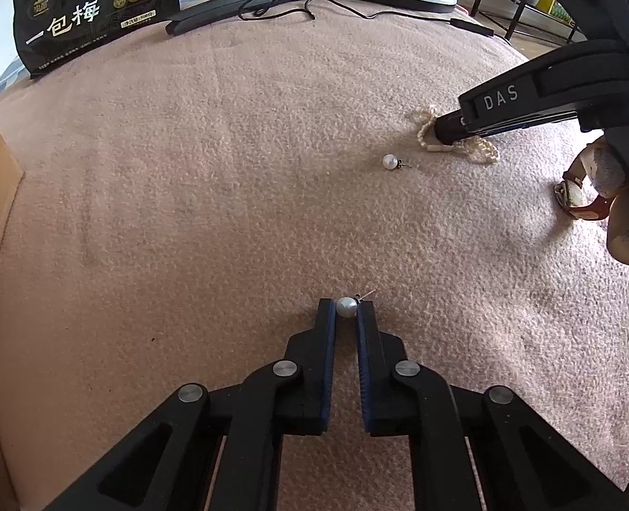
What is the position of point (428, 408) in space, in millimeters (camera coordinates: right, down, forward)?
(27, 38, 64)

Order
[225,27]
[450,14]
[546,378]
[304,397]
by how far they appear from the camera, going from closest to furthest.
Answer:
[304,397]
[546,378]
[225,27]
[450,14]

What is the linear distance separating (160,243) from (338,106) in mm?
139

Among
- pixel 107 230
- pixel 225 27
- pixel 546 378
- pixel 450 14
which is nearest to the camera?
pixel 546 378

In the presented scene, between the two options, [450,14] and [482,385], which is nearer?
[482,385]

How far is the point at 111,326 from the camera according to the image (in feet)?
0.375

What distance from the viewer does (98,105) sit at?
0.186 metres

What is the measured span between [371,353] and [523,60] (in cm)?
43.3

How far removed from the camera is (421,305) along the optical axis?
0.127m

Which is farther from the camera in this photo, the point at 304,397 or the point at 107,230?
the point at 107,230

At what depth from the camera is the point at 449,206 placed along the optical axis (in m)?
0.151

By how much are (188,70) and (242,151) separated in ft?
0.400

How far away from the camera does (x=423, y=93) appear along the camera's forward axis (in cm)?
20.0

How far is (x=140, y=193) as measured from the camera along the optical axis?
0.483 ft

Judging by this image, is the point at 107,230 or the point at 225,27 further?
the point at 225,27

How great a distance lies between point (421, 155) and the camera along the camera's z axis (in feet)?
0.556

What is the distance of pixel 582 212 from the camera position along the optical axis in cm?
14.3

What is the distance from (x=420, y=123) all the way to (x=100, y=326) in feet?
0.729

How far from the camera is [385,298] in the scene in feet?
0.421

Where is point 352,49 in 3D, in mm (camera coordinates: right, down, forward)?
(31, -186, 229)

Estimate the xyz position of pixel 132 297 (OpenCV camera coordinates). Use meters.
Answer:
(-0.084, 0.021, 0.122)

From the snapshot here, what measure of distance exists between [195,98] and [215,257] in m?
0.129

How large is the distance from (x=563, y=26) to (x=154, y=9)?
9.872 feet
